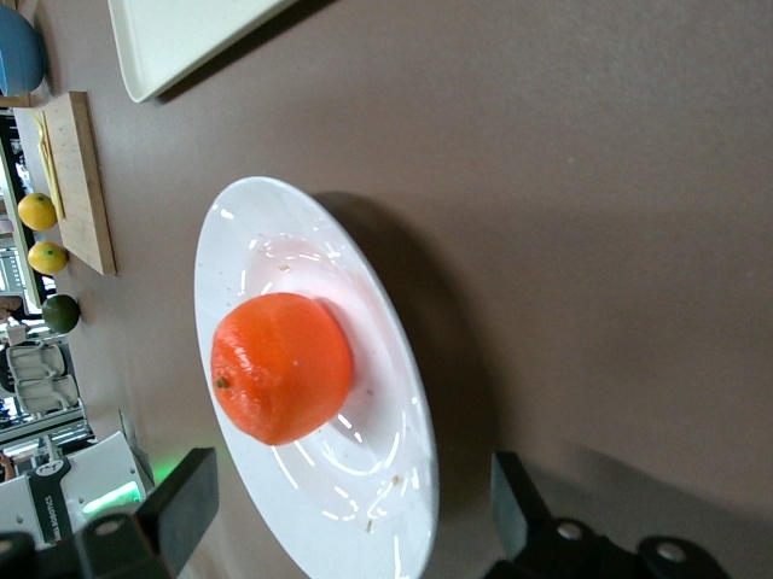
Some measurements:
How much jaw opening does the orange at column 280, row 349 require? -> 69 mm
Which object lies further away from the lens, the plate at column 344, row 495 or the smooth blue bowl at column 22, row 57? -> The smooth blue bowl
